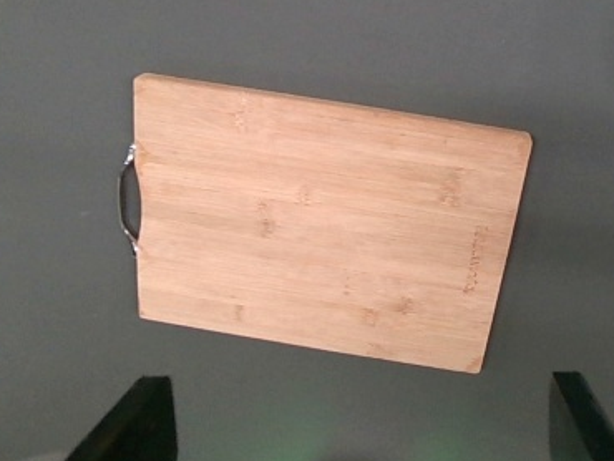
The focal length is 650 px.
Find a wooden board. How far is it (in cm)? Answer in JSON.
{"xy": [317, 224], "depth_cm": 56.0}
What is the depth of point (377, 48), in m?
0.514
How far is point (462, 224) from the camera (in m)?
0.550
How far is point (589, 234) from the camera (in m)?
0.560
